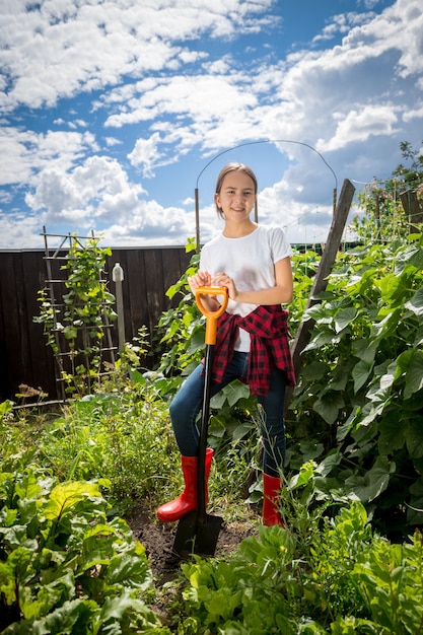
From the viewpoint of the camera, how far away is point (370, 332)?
7.35ft

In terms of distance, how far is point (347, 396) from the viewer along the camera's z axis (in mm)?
2521

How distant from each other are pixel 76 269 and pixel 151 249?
137cm

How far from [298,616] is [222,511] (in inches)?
45.1

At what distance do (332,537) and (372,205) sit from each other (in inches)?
209

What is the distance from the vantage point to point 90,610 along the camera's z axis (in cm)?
116

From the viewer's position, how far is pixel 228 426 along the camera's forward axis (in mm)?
2932

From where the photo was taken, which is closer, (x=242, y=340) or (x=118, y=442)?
(x=242, y=340)

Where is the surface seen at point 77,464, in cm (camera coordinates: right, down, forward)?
(-66, 72, 260)

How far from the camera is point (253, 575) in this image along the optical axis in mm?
1353

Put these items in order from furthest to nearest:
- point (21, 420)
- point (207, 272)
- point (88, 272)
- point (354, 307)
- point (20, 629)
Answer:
point (88, 272)
point (21, 420)
point (354, 307)
point (207, 272)
point (20, 629)

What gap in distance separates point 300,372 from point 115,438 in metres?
1.01

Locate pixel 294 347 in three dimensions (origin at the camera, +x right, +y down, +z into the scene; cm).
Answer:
(42, 15, 268)

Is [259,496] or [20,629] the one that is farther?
[259,496]

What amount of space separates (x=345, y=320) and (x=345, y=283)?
11.4 inches

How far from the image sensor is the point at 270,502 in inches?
79.0

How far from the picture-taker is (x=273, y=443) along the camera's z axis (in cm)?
198

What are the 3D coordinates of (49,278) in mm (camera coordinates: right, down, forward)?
(-1757, -423, 5758)

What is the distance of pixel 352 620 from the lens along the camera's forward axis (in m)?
1.13

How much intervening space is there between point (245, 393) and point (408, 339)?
2.96 feet

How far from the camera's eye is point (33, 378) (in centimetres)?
620

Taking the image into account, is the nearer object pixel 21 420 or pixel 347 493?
pixel 347 493

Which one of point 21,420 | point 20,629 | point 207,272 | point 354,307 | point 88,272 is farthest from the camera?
point 88,272
